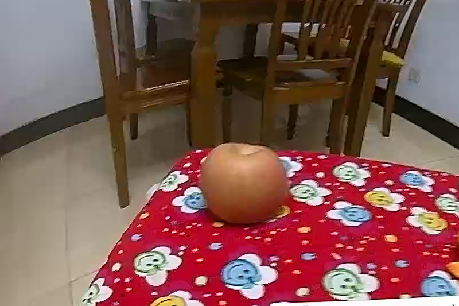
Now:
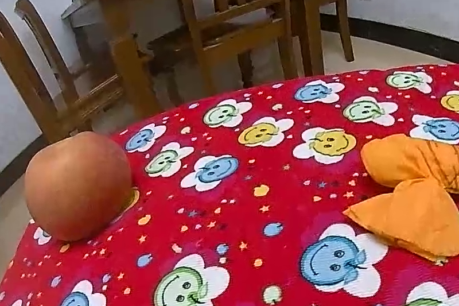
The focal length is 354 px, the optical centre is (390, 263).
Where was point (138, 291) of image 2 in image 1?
[307, 274]
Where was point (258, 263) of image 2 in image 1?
[395, 280]
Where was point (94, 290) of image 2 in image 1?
[263, 263]
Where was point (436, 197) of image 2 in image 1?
out of view
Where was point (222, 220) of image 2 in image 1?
[368, 249]
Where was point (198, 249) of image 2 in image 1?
[353, 261]
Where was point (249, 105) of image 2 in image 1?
[368, 173]
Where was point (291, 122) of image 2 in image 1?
[402, 198]
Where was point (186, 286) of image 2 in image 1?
[348, 280]
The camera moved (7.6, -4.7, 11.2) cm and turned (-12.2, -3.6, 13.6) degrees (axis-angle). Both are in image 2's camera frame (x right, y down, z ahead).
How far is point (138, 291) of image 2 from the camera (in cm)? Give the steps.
Same point in image 1: (307, 274)
Lens distortion: too large to triangulate
Depth ≈ 13.9 cm
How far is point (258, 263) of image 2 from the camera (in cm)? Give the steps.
Same point in image 1: (395, 280)
Lens distortion: too large to triangulate
Depth ≈ 15.1 cm
